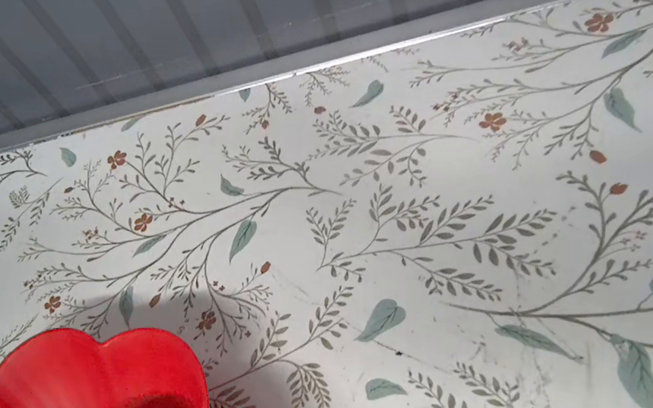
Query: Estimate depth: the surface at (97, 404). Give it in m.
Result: Around 0.312 meters
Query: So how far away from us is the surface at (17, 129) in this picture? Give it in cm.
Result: Around 56.6 centimeters
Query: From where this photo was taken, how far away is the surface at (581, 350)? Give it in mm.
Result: Around 270 millimeters
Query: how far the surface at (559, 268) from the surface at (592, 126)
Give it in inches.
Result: Around 3.6 inches
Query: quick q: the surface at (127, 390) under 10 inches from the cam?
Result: Nope
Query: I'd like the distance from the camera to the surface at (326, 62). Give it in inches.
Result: Around 17.7 inches
